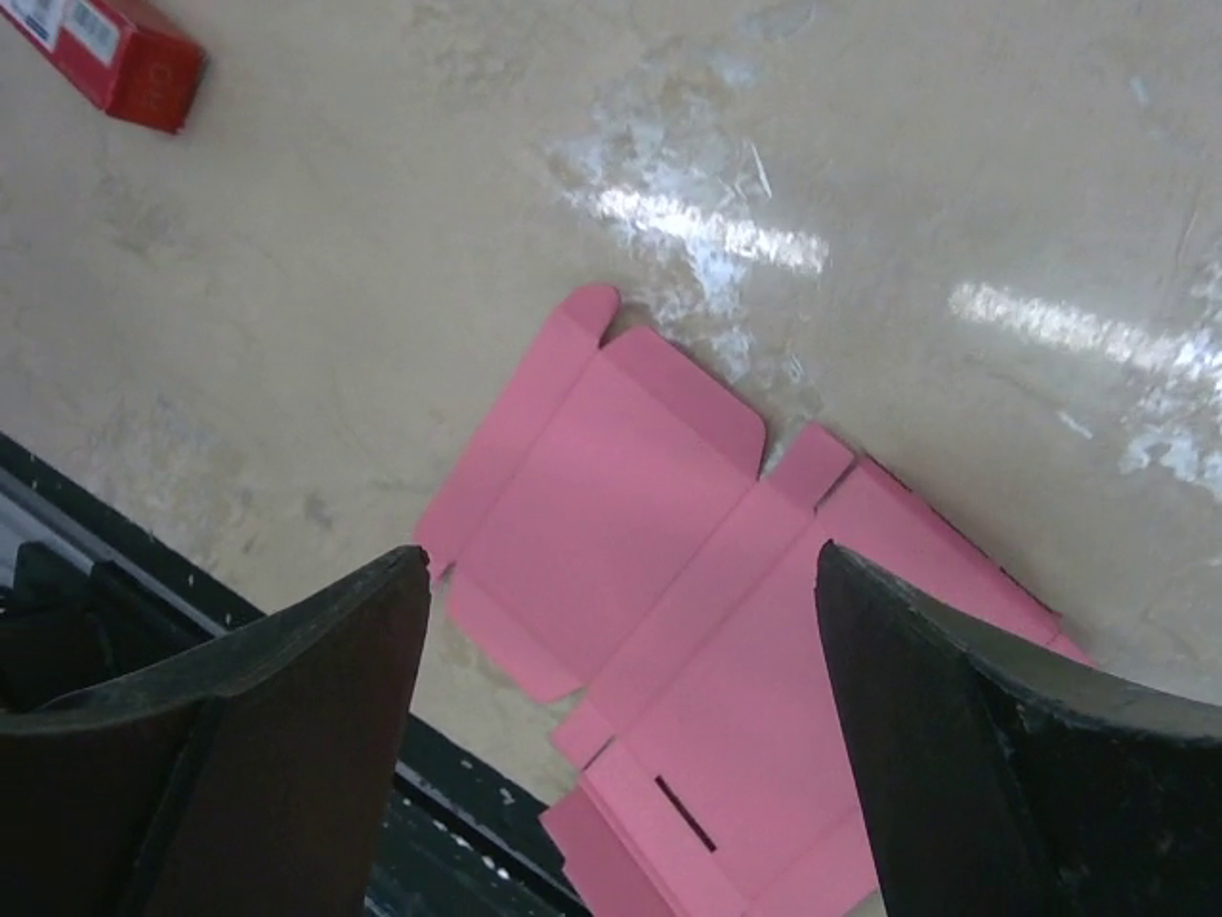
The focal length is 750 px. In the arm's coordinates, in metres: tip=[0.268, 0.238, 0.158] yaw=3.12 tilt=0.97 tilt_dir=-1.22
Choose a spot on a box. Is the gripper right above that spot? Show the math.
Box: at (121, 48)
Going straight down, the gripper lands at: (799, 519)
Error right in the image ~ -0.325 m
Error up in the image ~ 0.225 m
Image right, in the arm's axes = (cos(yaw), sin(yaw)) = (cos(3.12), sin(3.12)) = (-1.000, 0.022)
Image up, in the arm's axes = (-sin(yaw), cos(yaw)) = (-0.022, -1.000)
Move = error right * image right + error up * image up = -0.325 * (-1.000, 0.022) + 0.225 * (-0.022, -1.000) = (0.320, -0.232) m
Target = tip + move = (0.268, 0.238) + (0.320, -0.232) = (0.588, 0.006) m
Distance to move = sqrt(0.320**2 + (-0.232)**2) = 0.395 m
Lined up (within 0.02 m)? 0.395 >= 0.02, so no
